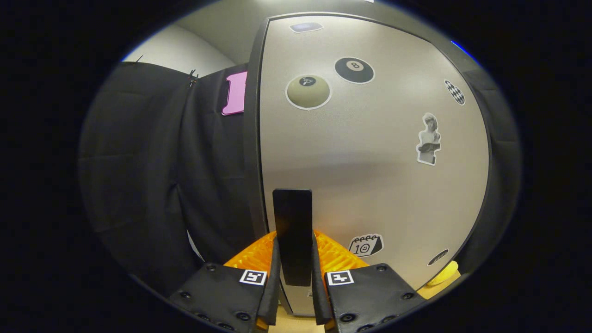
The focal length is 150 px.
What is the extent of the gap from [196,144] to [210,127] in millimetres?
118

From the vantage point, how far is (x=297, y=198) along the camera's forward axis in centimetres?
10.0

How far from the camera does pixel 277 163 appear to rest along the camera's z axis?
0.448ft

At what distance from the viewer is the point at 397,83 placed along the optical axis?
10.5 cm

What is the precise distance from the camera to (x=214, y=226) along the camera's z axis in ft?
1.88

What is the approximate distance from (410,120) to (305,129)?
109mm

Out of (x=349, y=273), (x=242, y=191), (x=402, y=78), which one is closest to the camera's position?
(x=349, y=273)

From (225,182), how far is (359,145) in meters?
0.54

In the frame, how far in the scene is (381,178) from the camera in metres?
0.12

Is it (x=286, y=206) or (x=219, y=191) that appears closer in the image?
(x=286, y=206)

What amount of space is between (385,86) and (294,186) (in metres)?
0.15

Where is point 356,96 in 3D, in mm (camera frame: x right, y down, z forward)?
(57, -79, 117)

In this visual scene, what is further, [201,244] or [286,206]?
[201,244]

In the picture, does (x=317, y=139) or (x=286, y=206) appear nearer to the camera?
(x=286, y=206)

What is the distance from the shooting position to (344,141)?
124 millimetres

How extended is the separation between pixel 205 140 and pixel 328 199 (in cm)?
64.5

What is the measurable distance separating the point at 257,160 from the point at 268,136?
0.091 ft

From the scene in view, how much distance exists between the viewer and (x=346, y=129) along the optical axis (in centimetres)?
12.3

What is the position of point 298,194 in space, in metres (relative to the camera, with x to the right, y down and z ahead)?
(0.001, 0.019, 0.100)

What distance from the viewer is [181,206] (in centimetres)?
58.9

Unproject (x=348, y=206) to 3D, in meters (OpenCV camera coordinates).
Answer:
(0.048, 0.038, 0.130)

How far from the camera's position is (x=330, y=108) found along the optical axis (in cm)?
12.3

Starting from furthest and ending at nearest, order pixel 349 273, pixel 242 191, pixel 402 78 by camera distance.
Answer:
pixel 242 191, pixel 402 78, pixel 349 273
